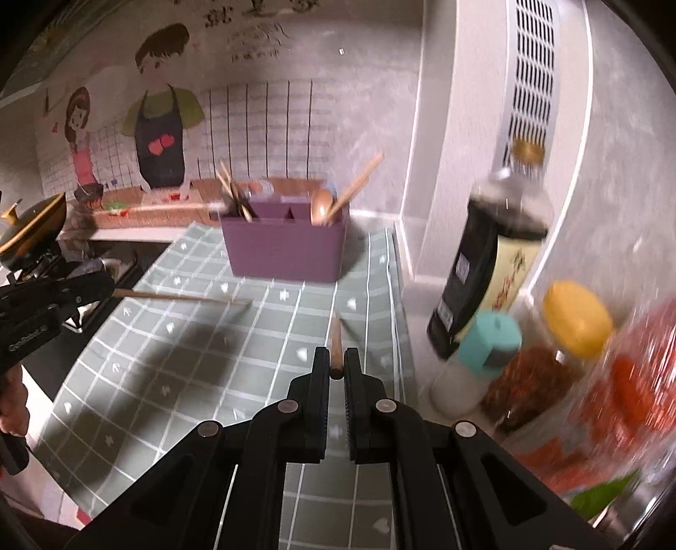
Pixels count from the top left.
Of the two, the point at [299, 109] and the point at [359, 439], which is closest to the camera? Use a full sentence.
Answer:
When the point at [299, 109] and the point at [359, 439] are compared by distance to the camera, the closer is the point at [359, 439].
Of the two, the point at [441, 223] and the point at [173, 102], which is closest to the camera? Use a full sentence.
Answer:
When the point at [441, 223] and the point at [173, 102] are compared by distance to the camera, the closer is the point at [441, 223].
Of the two, the point at [244, 332] and the point at [517, 119], which is closest to the camera? Use a full sentence.
Answer:
When the point at [244, 332] and the point at [517, 119] are compared by distance to the camera, the closer is the point at [517, 119].
I want to know how far the point at [173, 102] is from the point at [359, 439]. Use a full sentence.
Answer:
The actual distance between the point at [173, 102] and the point at [359, 439] is close to 627 millimeters.
